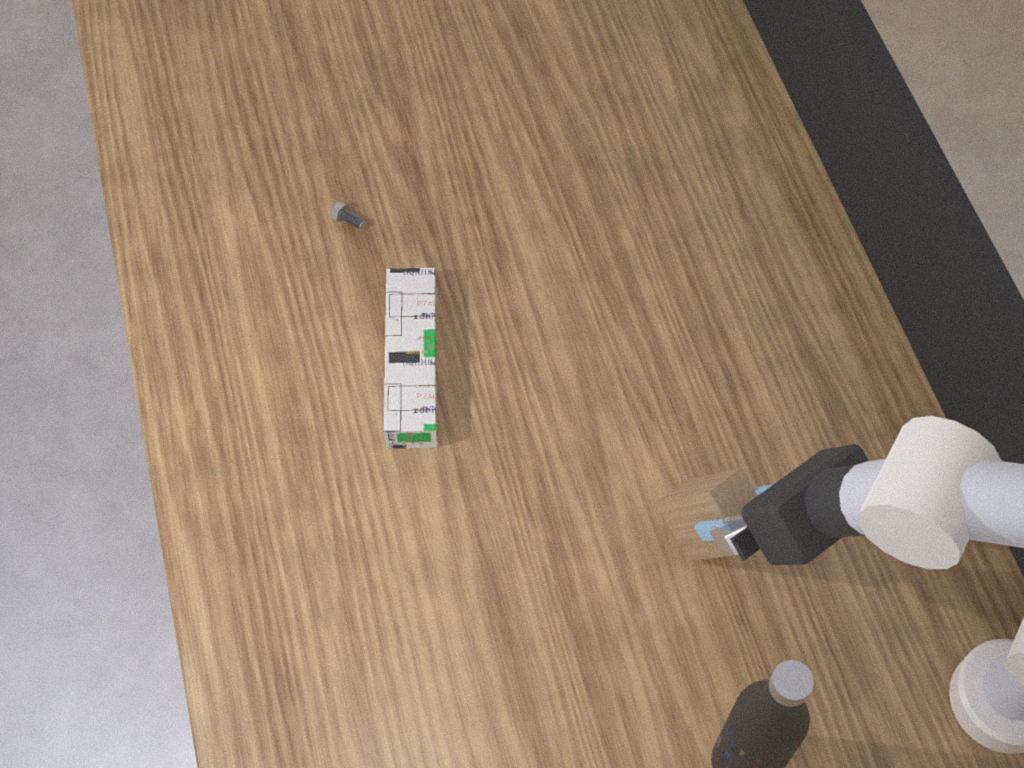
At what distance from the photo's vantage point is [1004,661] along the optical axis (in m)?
1.170

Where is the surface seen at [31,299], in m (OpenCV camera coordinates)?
(-0.748, -0.132, 2.172)

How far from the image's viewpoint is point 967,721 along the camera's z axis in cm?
122.0

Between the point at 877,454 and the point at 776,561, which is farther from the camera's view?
the point at 877,454

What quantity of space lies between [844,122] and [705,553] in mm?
501

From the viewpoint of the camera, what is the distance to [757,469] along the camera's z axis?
1.364m

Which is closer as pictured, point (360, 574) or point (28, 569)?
point (360, 574)

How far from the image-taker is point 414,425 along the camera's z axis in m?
1.343

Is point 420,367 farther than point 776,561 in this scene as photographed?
Yes

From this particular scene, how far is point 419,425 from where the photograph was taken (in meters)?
1.343

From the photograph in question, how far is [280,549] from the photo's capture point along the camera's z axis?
1.319 metres

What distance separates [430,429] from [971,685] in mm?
542

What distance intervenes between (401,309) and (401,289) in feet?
0.079

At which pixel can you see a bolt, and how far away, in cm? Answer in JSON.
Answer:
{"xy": [347, 216], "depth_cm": 149.4}

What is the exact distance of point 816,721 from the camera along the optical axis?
124.1 centimetres

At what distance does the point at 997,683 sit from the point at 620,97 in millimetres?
768

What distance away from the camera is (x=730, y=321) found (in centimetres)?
144.8

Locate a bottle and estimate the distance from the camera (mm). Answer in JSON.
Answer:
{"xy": [767, 721], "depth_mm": 1066}

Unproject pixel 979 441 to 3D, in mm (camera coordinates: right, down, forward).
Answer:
(321, 40, 959)
